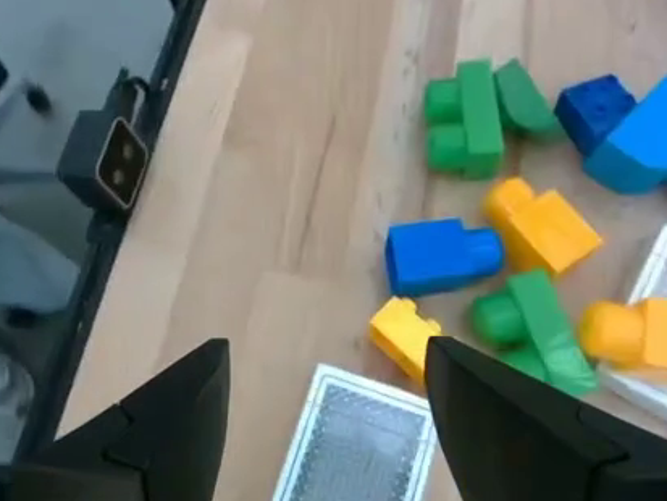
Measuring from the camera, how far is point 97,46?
1.403 metres

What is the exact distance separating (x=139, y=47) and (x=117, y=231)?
127.9 centimetres

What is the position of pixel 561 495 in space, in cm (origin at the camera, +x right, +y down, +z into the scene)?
(2.7, 3.0, 6.5)

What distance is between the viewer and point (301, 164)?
1.094ft

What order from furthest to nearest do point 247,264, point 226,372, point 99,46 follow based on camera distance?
point 99,46 > point 247,264 > point 226,372

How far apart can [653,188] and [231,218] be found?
248 mm

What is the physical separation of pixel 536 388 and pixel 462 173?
0.839 feet

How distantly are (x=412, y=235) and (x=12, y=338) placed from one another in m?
1.021

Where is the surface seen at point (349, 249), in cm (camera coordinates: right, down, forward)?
(0.8, 0.0, 31.2)

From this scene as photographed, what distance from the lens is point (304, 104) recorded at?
0.350m

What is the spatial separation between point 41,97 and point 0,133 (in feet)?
0.465

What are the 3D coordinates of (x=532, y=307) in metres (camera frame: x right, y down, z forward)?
(0.096, 0.028, 0.267)

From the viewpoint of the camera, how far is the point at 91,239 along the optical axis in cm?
31.3

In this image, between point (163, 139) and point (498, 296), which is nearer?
point (498, 296)

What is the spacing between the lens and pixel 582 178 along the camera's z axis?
32.9 centimetres

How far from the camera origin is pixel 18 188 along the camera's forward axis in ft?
3.876

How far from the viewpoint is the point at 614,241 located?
12.34 inches

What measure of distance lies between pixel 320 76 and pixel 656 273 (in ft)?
0.752

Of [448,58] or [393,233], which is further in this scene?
[448,58]

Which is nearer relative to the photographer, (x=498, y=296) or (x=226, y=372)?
(x=226, y=372)

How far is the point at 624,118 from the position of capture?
30.8 cm

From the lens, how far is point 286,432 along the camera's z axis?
0.895ft

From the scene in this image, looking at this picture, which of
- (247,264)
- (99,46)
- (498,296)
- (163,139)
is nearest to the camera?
(498,296)
